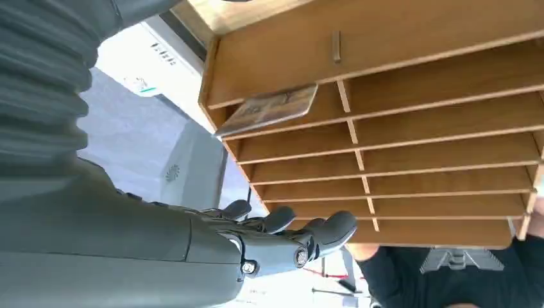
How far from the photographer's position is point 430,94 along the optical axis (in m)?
0.154

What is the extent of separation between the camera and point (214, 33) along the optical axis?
0.743 ft

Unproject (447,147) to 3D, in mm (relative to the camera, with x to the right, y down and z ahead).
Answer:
(116, -5, 183)

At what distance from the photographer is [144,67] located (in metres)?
0.225

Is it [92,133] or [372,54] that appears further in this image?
[92,133]

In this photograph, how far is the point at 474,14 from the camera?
133mm

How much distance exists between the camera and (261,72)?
188 mm

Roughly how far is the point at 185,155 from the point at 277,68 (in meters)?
1.290

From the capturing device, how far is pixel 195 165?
140.7cm

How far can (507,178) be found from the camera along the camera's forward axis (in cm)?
18.0

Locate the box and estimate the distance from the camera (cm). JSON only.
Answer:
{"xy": [410, 122], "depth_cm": 17.7}

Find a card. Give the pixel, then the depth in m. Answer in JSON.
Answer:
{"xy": [266, 109], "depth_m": 0.166}

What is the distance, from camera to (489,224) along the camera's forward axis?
213 millimetres

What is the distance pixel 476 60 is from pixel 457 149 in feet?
0.186

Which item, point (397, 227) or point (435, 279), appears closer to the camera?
point (397, 227)

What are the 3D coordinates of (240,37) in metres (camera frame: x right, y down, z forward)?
(-0.025, -0.092, 0.215)

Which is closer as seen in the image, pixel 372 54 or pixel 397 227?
pixel 372 54

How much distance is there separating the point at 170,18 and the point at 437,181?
0.227 m

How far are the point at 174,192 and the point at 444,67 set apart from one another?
51.99 inches
